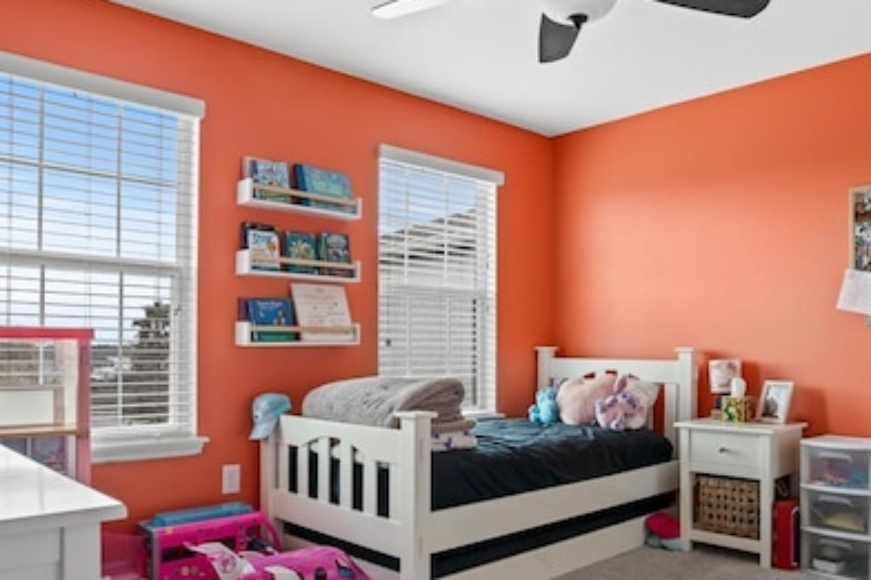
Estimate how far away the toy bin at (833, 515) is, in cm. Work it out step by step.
Edges: (803, 508), (869, 516)
Real size ≈ 30.5 cm
Size in the image = √((869 − 803)² + (516 − 508)²) = 66 px
Focal length ≈ 770 px
Distance = focal length × real size ÷ size in the image = 770 × 30.5 ÷ 66 = 355.8 cm
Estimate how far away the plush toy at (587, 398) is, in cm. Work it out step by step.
Edges: (557, 393), (611, 393)
Real size ≈ 30.6 cm
Size in the image = 611 − 557 = 54 px
Distance = focal length × real size ÷ size in the image = 770 × 30.6 ÷ 54 = 436.3 cm
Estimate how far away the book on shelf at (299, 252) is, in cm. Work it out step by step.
Edges: (301, 231), (301, 274)
Real size ≈ 20.3 cm
Size in the image = 274 − 231 = 43 px
Distance = focal length × real size ÷ size in the image = 770 × 20.3 ÷ 43 = 363.5 cm
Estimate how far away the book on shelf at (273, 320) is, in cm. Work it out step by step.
Edges: (243, 320), (295, 320)
Real size ≈ 23.8 cm
Size in the image = 295 − 243 = 52 px
Distance = focal length × real size ÷ size in the image = 770 × 23.8 ÷ 52 = 352.4 cm
